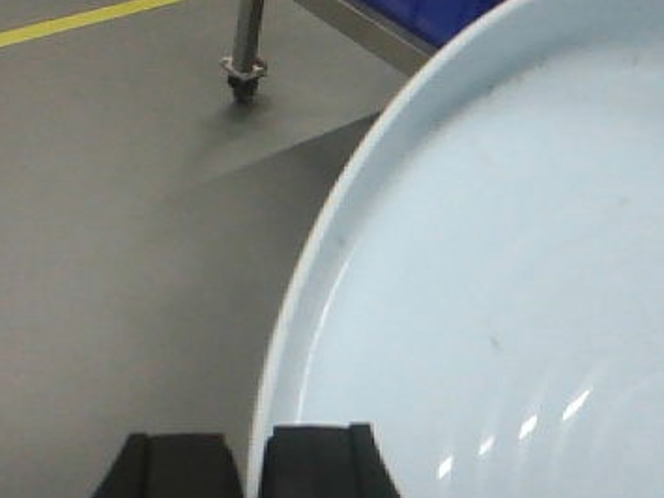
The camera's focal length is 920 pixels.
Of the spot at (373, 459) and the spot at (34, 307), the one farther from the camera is the spot at (34, 307).
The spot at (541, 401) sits 161 mm from the camera.
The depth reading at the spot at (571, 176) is 171 mm.
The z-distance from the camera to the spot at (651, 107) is 180 mm.
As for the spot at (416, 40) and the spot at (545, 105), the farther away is the spot at (416, 40).
